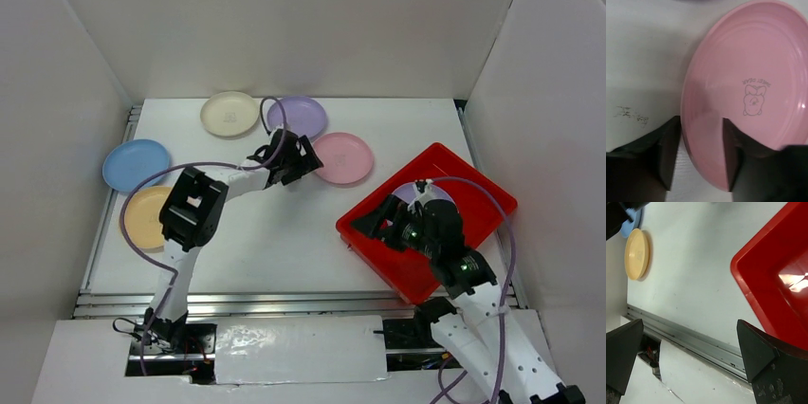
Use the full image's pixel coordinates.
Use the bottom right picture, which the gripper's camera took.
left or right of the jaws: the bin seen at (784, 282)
Right
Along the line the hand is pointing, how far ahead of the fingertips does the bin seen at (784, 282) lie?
11.0 centimeters
